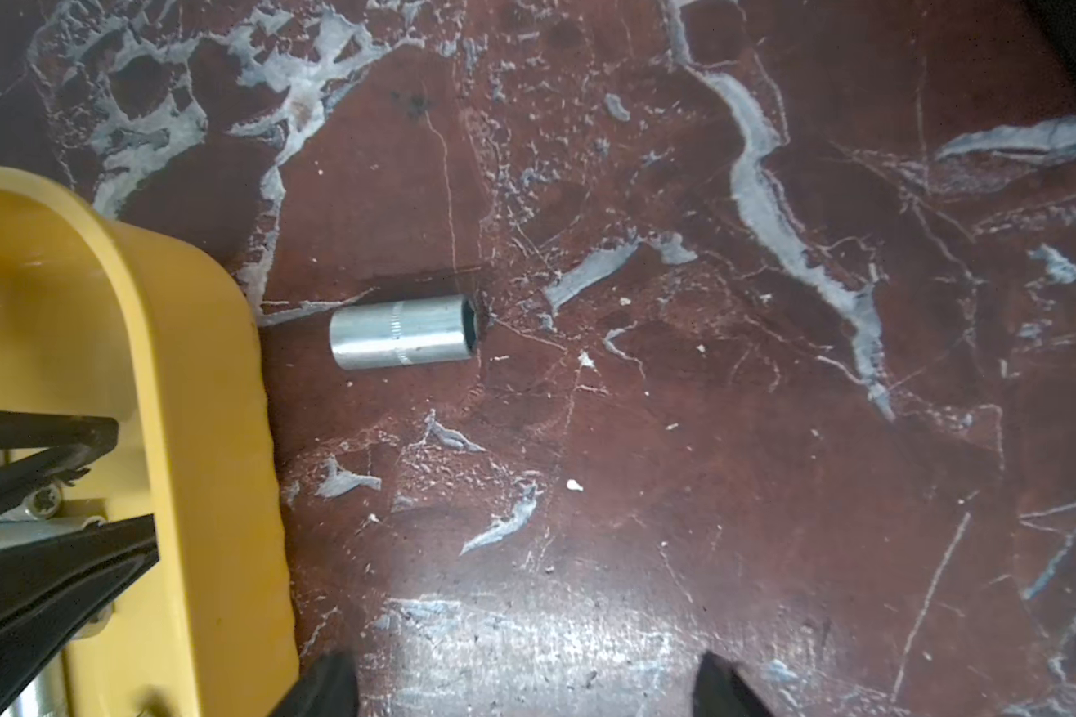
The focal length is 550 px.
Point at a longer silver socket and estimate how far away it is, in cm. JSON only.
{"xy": [400, 333], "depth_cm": 17.8}
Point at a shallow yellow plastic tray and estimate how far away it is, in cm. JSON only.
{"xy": [56, 309], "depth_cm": 22.1}
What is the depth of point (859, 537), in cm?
17.5
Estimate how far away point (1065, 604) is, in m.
0.165
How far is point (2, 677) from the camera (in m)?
0.155
